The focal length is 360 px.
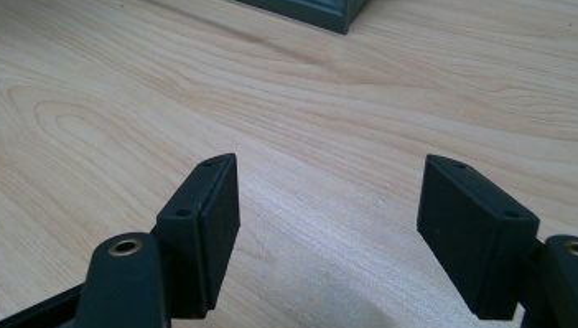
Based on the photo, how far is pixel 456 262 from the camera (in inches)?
3.27

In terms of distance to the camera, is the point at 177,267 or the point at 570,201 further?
the point at 570,201

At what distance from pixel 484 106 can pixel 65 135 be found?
0.226 metres

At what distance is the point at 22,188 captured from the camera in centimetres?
17.1

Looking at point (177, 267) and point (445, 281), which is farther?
point (445, 281)

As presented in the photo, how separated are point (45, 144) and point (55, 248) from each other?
0.224 feet

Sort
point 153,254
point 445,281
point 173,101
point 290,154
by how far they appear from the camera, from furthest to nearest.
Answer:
point 173,101, point 290,154, point 445,281, point 153,254

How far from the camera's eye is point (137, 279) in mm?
59

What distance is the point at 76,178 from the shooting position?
0.568ft

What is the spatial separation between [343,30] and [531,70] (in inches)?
4.66

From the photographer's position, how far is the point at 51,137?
0.193 metres

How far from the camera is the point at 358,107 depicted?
0.195 meters

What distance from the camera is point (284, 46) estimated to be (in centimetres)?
23.9

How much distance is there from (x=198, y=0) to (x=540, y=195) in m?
0.272

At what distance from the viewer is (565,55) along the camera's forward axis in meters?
0.216

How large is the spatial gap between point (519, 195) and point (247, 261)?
0.119 m

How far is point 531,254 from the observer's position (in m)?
0.070

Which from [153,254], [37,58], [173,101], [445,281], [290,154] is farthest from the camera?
[37,58]

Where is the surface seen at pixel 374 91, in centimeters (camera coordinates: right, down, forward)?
(4.9, -4.1, 20.3)

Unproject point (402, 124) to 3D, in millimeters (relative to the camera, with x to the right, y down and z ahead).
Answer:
(59, -21, 184)

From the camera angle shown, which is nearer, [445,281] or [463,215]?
[463,215]

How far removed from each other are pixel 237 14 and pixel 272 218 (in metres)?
0.185

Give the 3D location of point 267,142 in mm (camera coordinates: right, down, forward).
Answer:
(-11, -11, 182)
